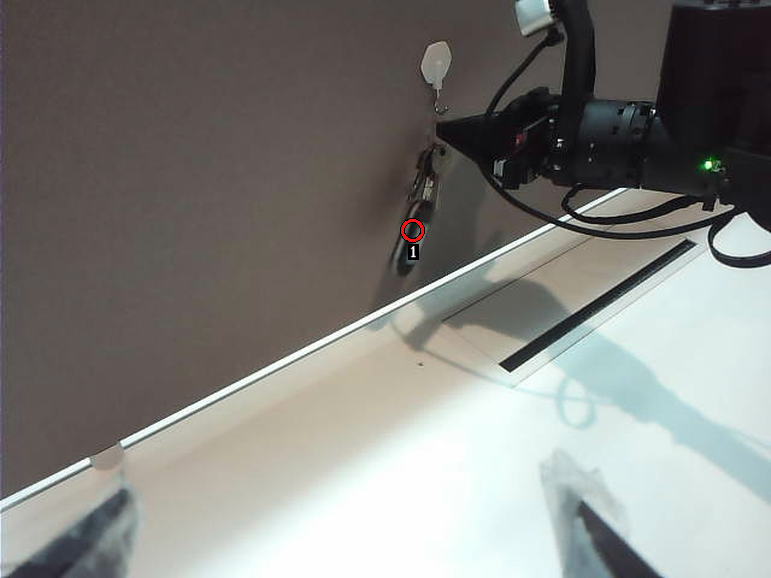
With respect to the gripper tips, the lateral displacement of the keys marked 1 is 2.1 centimeters to the right.
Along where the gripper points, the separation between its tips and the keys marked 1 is 39.1 centimeters.
